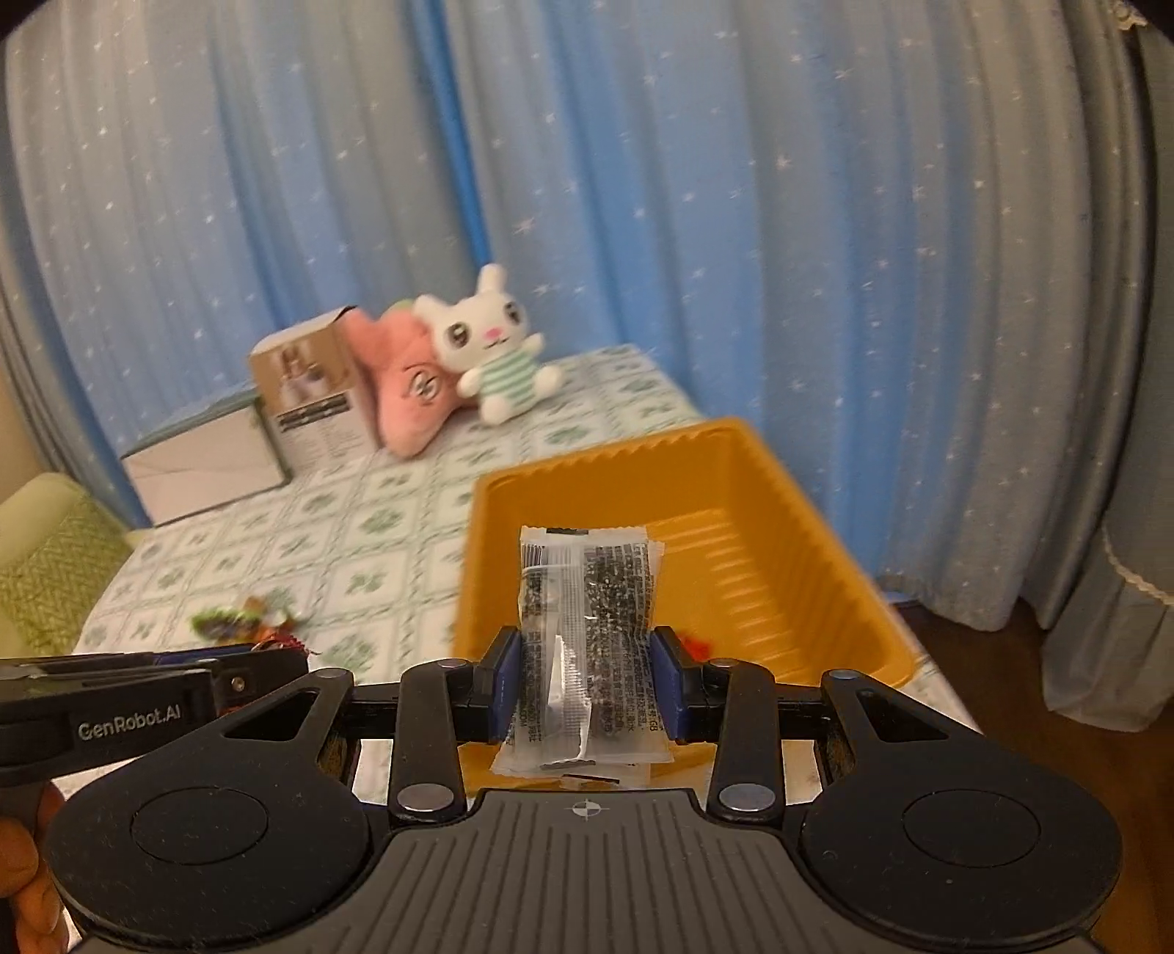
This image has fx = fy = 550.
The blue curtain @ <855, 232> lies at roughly 0.72 metres from the camera.
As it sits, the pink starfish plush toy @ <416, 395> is 0.15 metres tall.
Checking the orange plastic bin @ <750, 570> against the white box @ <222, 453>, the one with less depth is the orange plastic bin.
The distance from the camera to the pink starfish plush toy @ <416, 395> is 0.65 metres.
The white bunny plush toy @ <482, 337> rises 0.15 metres from the table.
